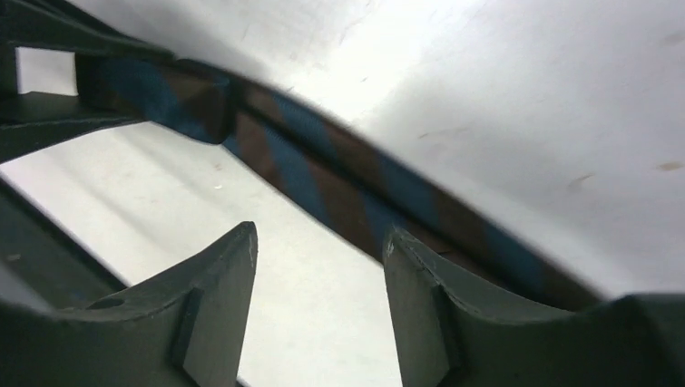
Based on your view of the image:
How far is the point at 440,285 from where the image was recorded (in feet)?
0.288

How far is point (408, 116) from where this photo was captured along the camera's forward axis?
0.182 m

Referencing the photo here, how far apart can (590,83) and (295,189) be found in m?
0.143

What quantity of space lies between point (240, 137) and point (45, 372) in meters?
0.184

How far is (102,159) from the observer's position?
29.2 centimetres

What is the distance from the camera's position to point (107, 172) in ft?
0.976

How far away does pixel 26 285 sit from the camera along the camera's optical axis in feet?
1.545

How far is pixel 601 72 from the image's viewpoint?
0.475ft

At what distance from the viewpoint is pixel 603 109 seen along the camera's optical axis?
0.150m

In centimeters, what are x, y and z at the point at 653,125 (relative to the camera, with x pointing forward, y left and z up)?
(14.6, -11.3, 2.5)

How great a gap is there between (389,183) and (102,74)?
0.529 ft

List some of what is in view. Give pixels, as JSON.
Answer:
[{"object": "tie", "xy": [353, 185]}]

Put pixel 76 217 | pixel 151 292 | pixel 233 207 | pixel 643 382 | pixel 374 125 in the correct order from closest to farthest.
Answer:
pixel 643 382 → pixel 151 292 → pixel 374 125 → pixel 233 207 → pixel 76 217

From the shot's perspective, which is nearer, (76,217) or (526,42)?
(526,42)

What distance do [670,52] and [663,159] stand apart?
0.039 meters

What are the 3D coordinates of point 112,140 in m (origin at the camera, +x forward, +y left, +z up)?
(0.278, 0.168, 0.038)

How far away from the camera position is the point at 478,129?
0.172m

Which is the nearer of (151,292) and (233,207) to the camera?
(151,292)
